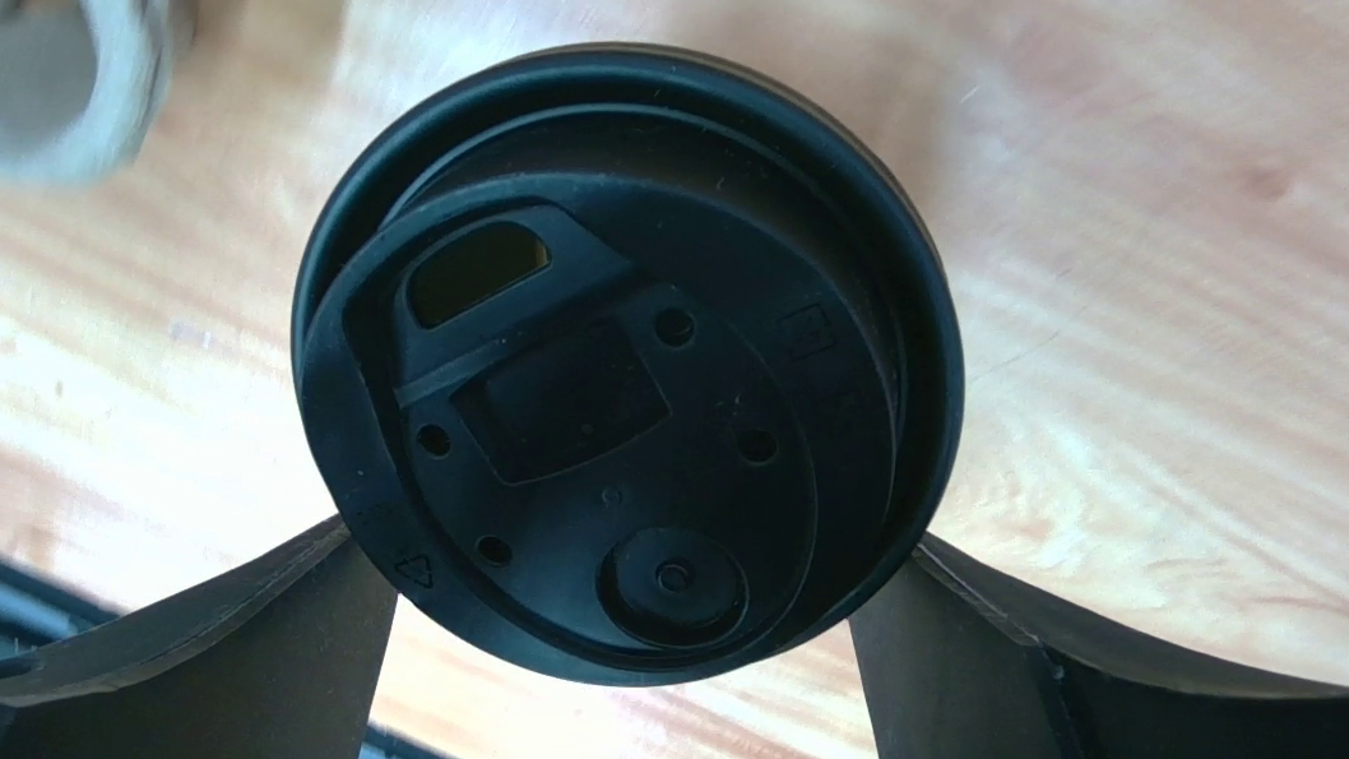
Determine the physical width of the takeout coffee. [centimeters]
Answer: About 7.9cm
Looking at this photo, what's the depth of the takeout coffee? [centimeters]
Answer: About 9.1cm
